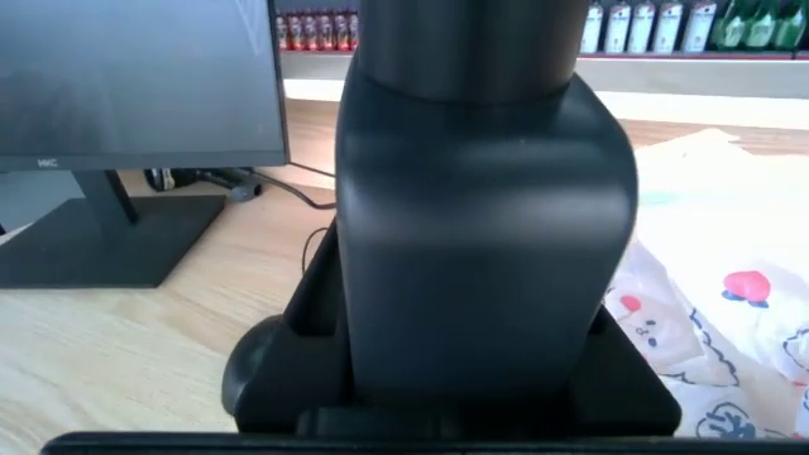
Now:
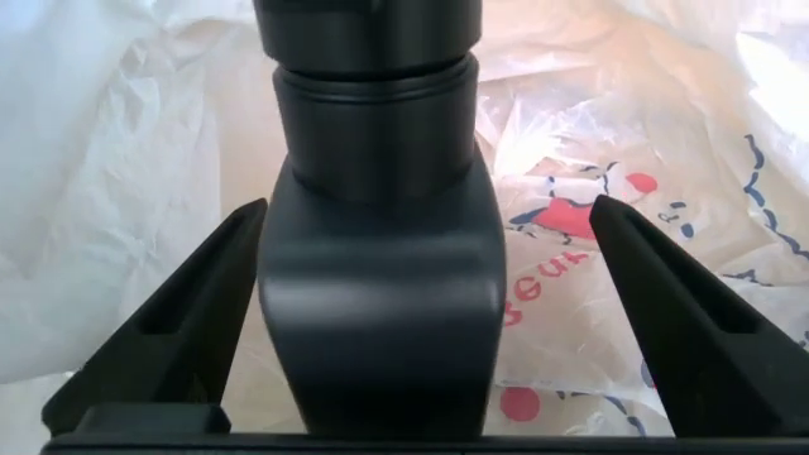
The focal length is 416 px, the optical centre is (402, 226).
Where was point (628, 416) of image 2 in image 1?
out of view
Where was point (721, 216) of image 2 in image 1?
[681, 360]
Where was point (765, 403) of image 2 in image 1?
on the gripper
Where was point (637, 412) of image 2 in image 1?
out of view
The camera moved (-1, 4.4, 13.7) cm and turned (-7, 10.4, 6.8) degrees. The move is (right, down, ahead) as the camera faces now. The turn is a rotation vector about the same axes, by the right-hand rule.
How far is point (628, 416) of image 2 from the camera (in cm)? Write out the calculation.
In image 1: out of view, so can't triangulate
Depth ≈ 14.5 cm
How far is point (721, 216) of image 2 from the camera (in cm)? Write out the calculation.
In image 1: (681, 360)
Lens distortion: small
Corrected for the turn = (681, 360) rotated by (7, -10.4, -6.8) degrees = (586, 270)
Shift in x = 586 - 721 = -135 px
Pixels from centre = 586 - 402 = 184 px
Depth = (focal length · move right - pixels from centre · move ahead) / shift = (416 · (-1) - 184 · 13.7) / (-135) = (-416 - 2520.8) / (-135) = -2936.8 / (-135) = 21.8 cm
